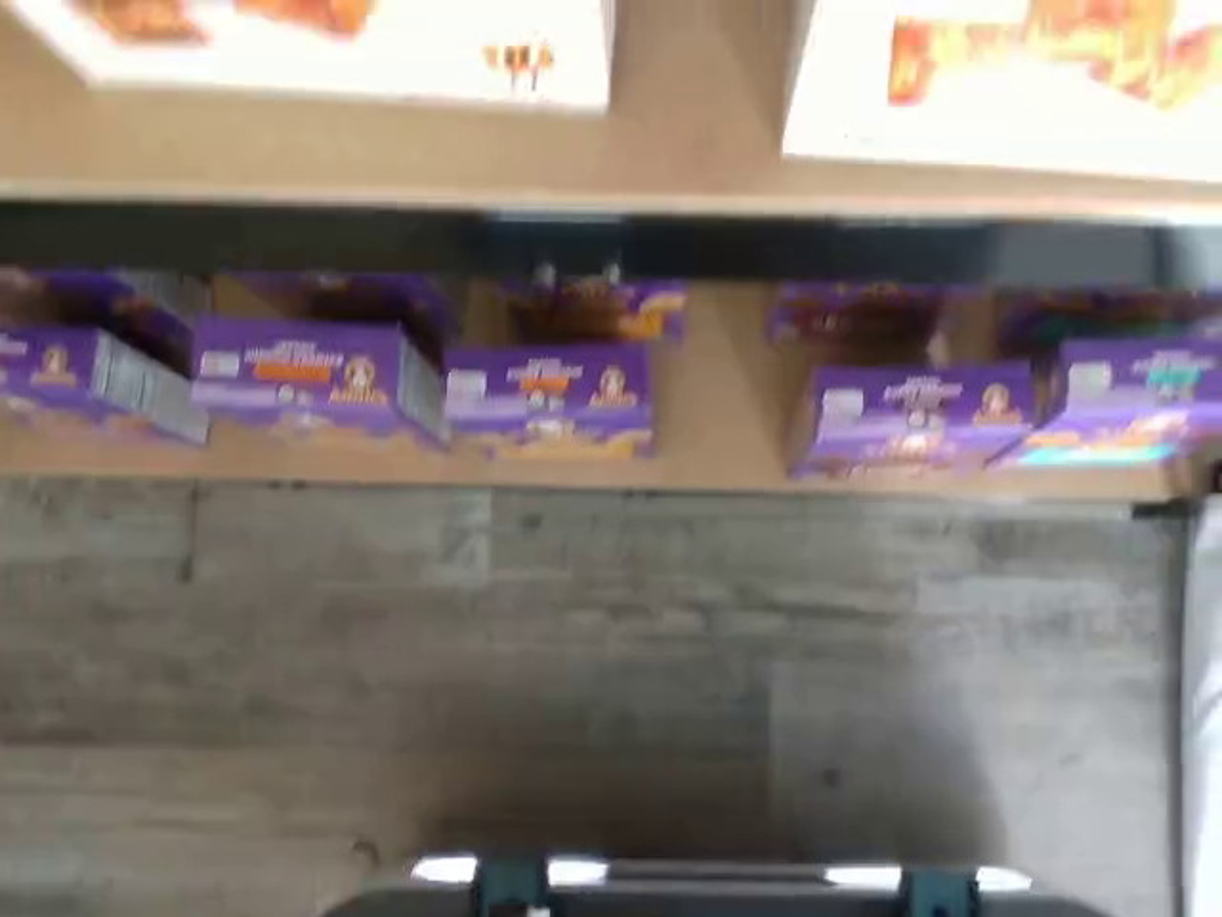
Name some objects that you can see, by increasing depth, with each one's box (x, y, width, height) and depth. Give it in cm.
- white box: [783, 0, 439, 181], 25.1 cm
- white box: [0, 0, 615, 111], 27.5 cm
- purple snack box: [790, 363, 247, 115], 74.5 cm
- purple snack box: [1006, 336, 216, 130], 74.8 cm
- purple snack box: [445, 344, 208, 114], 76.0 cm
- purple snack box: [191, 317, 258, 128], 77.0 cm
- purple snack box: [0, 327, 208, 118], 77.5 cm
- purple snack box: [504, 277, 183, 65], 88.5 cm
- purple snack box: [0, 269, 212, 104], 89.4 cm

